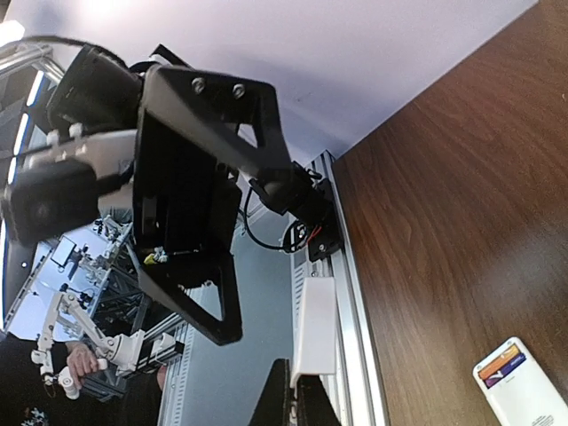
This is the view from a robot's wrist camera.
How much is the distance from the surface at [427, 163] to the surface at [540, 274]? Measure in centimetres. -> ~26.4 cm
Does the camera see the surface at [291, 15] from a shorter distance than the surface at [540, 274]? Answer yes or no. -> no
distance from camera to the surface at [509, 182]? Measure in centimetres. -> ~30.8 cm
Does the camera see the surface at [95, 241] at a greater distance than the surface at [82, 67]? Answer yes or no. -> yes
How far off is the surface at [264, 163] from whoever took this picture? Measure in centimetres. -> ~9.7 cm
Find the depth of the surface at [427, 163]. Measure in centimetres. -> ~44.6 cm
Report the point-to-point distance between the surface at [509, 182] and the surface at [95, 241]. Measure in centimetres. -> ~384.8 cm
